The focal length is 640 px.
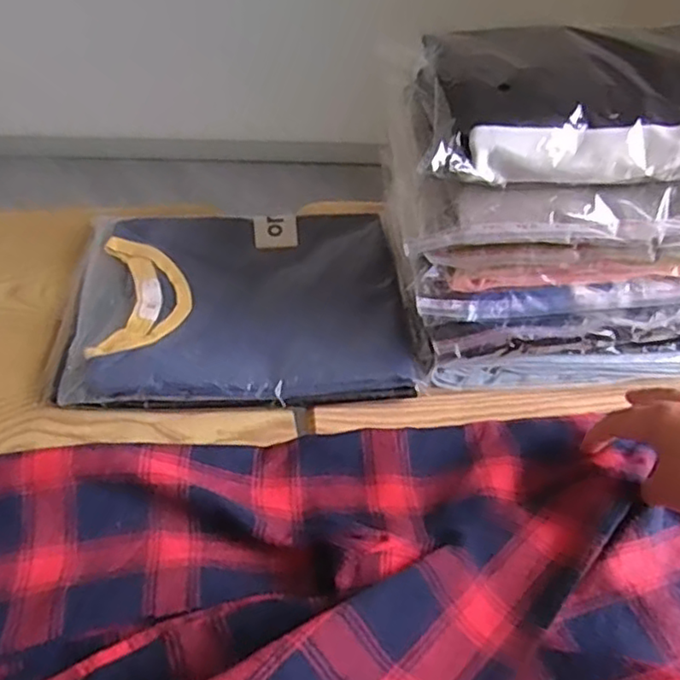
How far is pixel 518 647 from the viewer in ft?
1.151

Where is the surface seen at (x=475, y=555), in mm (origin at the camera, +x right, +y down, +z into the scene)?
(78, 124, 371)

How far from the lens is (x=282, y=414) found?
494mm

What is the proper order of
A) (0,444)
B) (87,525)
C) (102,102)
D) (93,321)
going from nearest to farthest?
(87,525) → (0,444) → (93,321) → (102,102)

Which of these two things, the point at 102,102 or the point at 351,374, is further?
the point at 102,102

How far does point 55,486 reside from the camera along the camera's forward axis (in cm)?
41.9

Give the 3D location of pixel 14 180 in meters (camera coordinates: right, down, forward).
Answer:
(-1.074, -0.525, 2.122)

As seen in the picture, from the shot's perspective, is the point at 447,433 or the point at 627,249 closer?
the point at 627,249

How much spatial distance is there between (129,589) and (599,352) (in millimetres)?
374

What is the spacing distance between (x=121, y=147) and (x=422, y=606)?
2.176 meters

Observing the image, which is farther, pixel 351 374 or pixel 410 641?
pixel 351 374

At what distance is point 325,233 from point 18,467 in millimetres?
319

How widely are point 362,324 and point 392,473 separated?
5.10 inches

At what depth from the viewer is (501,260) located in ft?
1.391

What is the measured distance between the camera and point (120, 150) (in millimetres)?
2211

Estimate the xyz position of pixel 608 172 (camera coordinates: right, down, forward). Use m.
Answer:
(0.160, -0.099, 0.383)

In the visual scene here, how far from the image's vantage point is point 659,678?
0.354 metres

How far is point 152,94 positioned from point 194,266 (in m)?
1.841

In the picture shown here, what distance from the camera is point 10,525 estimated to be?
0.406 m

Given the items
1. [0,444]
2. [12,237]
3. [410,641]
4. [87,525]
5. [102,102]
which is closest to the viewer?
[410,641]

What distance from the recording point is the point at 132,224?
0.585 m

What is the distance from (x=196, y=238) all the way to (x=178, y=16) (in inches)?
69.90

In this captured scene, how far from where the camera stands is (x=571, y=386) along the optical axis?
526 millimetres
